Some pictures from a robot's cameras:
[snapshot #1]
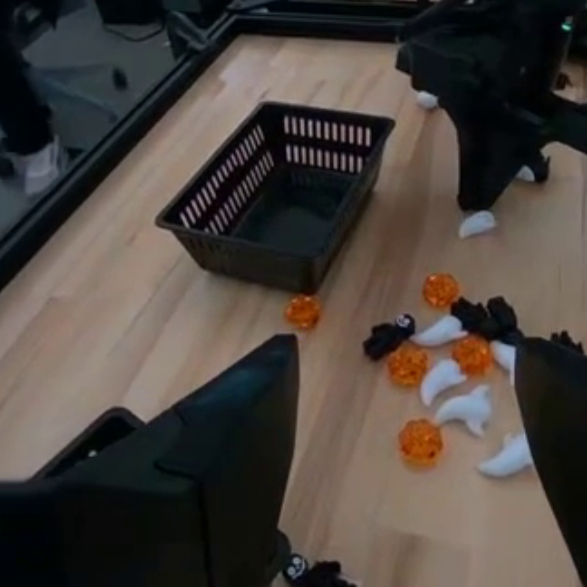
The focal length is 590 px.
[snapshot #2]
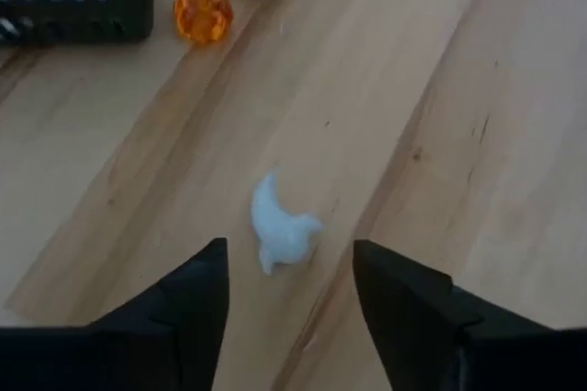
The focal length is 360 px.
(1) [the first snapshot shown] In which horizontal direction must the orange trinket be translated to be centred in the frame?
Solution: left
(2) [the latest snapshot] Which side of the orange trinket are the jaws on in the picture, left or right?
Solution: right
